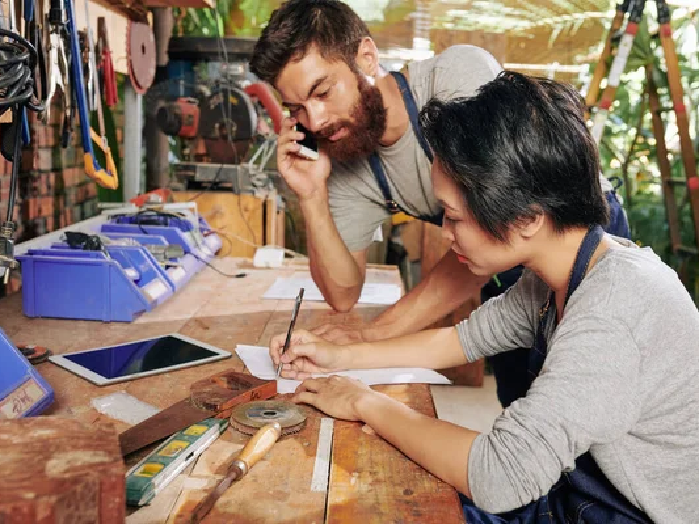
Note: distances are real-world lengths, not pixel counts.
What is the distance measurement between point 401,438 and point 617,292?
396 mm

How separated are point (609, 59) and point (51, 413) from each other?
3.29 m

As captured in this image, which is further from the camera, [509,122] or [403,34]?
[403,34]

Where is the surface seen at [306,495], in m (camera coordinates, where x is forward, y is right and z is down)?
(1.02, -0.06, 0.32)

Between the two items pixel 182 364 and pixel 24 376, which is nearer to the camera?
pixel 24 376

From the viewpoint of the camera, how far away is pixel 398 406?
1.25 m

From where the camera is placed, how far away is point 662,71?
409 cm

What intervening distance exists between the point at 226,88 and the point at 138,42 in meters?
0.43

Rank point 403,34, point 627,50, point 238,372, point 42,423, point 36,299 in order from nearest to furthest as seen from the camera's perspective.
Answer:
point 42,423
point 238,372
point 36,299
point 627,50
point 403,34

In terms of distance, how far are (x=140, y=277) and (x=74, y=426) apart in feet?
4.27

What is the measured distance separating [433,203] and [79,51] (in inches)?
40.0

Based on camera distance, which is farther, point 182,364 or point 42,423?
point 182,364

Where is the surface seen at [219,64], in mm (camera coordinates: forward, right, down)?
(3763, -656, -997)

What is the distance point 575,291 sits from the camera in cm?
117

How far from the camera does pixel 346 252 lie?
2121mm

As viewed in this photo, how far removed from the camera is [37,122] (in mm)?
2520

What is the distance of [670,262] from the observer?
464 cm

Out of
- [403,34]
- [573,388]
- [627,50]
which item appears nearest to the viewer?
[573,388]

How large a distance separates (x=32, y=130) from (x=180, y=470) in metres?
1.81

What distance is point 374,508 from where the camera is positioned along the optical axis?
0.99 meters

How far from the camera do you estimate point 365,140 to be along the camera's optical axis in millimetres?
1939

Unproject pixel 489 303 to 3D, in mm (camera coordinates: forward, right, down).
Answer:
(1590, 300, 88)

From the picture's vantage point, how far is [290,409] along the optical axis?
1306 millimetres
